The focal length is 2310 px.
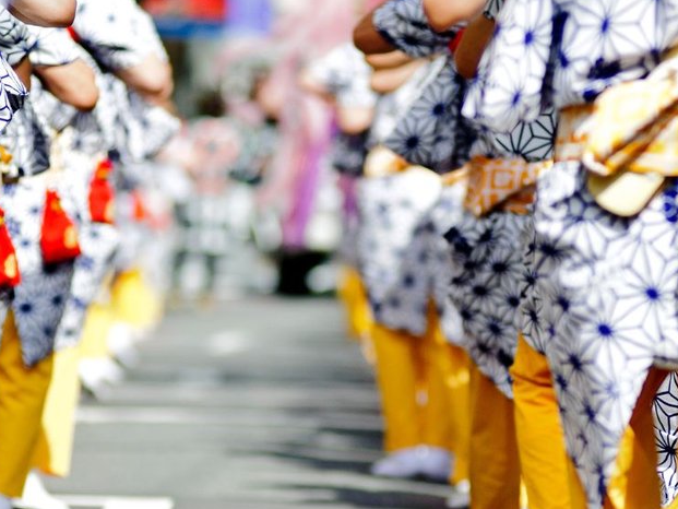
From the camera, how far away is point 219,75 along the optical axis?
66.3 feet

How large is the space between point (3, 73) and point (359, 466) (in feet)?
17.0

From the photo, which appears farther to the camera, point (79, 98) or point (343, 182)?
point (343, 182)

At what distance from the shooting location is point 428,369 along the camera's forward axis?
9.97 meters

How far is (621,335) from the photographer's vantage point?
3.92 metres

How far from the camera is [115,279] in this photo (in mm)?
13712

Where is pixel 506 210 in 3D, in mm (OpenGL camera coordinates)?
(453, 120, -6270)

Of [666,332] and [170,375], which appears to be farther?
[170,375]

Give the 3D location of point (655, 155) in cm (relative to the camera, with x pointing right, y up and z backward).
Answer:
(53, 17, -389)

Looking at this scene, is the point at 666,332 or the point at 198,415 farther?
the point at 198,415

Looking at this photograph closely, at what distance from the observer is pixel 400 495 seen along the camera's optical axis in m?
9.45

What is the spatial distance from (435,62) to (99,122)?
4.43ft

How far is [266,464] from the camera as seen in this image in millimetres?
10349

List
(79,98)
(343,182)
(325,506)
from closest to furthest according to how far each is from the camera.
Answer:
(79,98)
(325,506)
(343,182)

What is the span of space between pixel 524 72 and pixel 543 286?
0.39 m

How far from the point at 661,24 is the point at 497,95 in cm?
32

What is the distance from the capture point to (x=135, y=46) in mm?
7004

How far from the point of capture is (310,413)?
1319cm

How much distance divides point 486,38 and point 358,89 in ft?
17.0

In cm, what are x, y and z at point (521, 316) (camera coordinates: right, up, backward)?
(41, -14, -524)

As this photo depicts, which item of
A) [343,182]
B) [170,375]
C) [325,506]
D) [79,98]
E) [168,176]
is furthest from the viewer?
[168,176]

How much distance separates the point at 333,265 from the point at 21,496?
21.0 m

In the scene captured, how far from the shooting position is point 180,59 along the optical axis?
43736 millimetres
